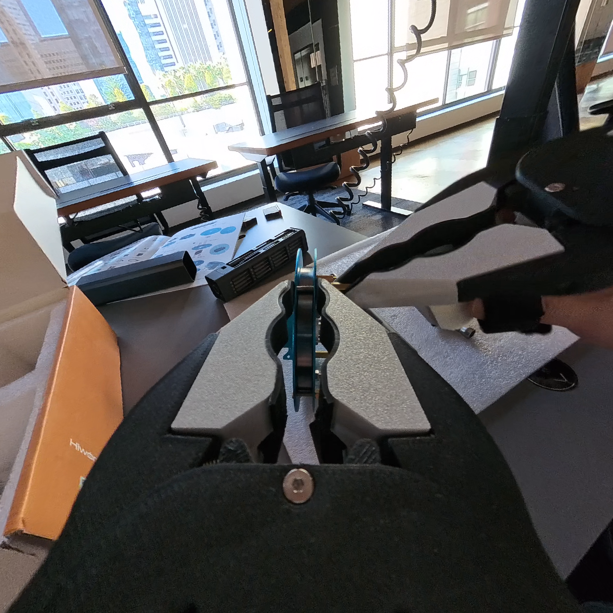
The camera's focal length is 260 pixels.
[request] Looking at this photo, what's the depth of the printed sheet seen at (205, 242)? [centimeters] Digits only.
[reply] 55.0
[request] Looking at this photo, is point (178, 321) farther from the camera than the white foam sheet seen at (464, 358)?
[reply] Yes
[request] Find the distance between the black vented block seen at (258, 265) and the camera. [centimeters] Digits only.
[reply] 37.9
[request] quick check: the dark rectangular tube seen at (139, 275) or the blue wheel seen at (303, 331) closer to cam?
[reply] blue wheel
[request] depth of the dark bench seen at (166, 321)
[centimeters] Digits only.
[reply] 36.1
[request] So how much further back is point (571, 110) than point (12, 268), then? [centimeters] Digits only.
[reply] 30.6
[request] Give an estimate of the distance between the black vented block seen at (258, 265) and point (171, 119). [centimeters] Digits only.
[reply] 341.9
